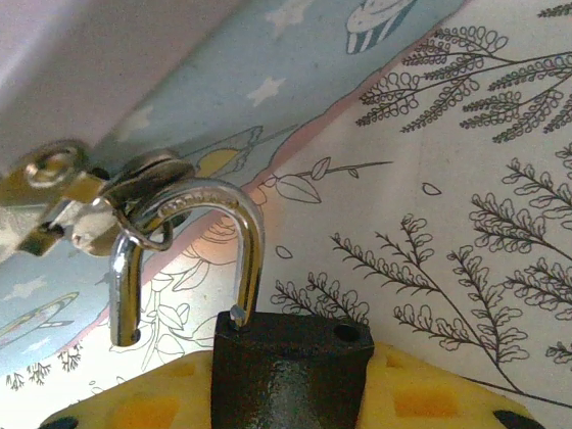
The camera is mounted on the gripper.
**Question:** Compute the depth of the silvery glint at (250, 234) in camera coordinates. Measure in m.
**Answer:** 0.079 m.

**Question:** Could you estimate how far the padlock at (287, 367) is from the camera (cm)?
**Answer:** 7.8 cm.

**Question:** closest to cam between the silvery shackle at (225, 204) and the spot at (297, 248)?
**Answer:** The silvery shackle at (225, 204).

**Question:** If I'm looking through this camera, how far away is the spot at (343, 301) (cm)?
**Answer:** 9.6 cm.

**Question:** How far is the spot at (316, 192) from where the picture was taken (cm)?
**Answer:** 9.7 cm.

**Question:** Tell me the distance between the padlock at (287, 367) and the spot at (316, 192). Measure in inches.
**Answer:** 1.6 in.

